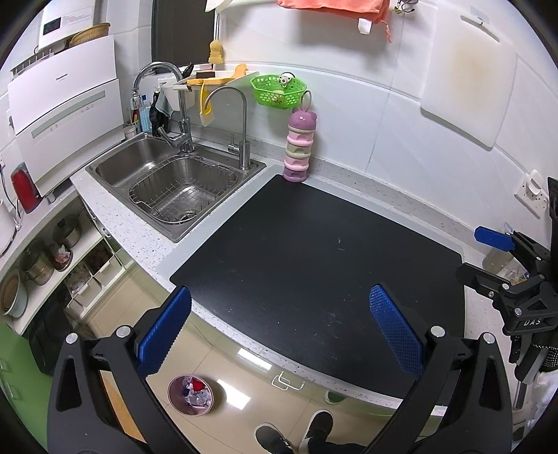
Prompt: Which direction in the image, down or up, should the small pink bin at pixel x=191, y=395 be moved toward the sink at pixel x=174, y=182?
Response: Up

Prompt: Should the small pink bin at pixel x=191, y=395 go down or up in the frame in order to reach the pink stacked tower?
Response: Up

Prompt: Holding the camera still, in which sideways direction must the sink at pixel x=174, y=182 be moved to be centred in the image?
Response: Right

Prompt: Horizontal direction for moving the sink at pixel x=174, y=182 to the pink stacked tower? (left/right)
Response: Right

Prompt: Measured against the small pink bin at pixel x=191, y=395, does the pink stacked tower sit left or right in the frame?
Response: Right

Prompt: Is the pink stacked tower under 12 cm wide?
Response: Yes

